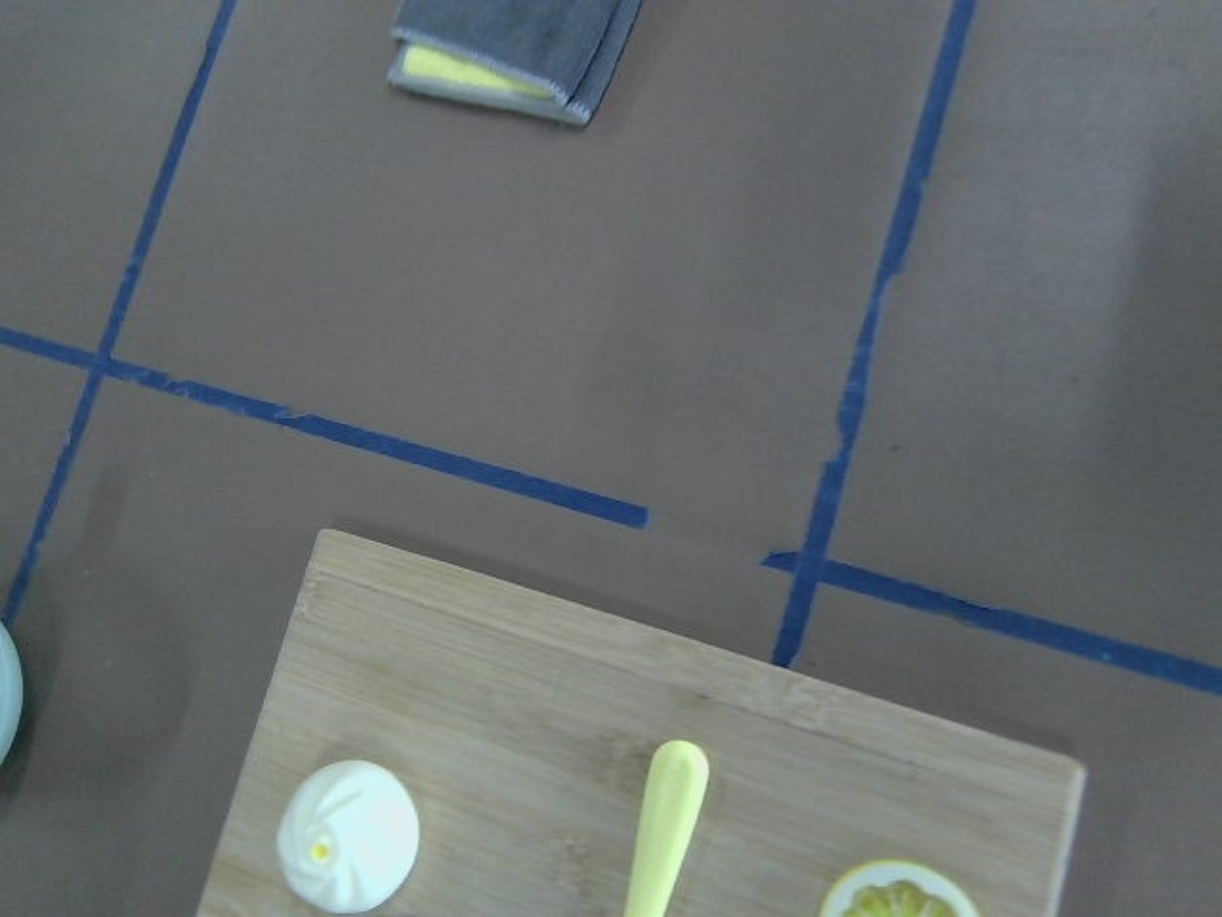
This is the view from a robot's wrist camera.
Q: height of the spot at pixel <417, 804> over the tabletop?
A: 1.7 cm
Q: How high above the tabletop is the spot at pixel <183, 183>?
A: 0.0 cm
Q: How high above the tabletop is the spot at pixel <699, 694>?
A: 1.6 cm
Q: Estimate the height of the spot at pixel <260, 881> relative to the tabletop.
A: 1.6 cm
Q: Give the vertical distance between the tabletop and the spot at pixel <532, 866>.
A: 1.8 cm
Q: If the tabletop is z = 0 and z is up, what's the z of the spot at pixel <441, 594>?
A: 1.6 cm
